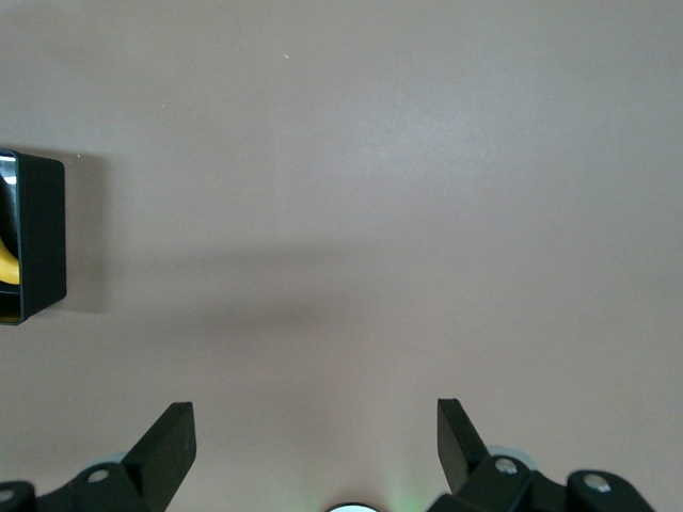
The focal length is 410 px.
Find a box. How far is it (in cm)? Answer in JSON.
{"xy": [44, 241], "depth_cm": 59.8}
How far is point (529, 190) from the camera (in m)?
0.617
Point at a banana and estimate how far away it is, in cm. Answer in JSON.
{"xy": [8, 266], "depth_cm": 61.8}
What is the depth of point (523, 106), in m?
0.596
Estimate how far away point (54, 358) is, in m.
0.690
